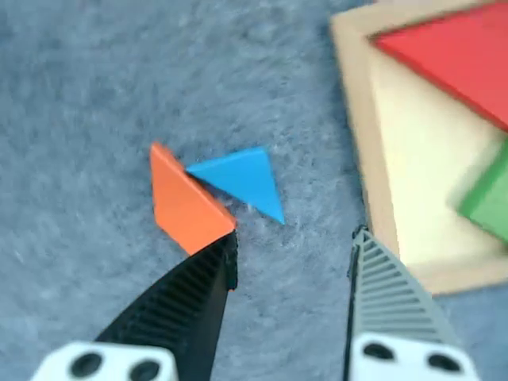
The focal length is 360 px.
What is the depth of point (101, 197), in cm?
16.3
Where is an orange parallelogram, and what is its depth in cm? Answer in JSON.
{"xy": [186, 202], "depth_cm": 15.4}
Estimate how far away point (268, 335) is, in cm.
18.1
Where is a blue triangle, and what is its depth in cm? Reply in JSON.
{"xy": [242, 178], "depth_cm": 15.2}
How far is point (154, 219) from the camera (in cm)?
16.5
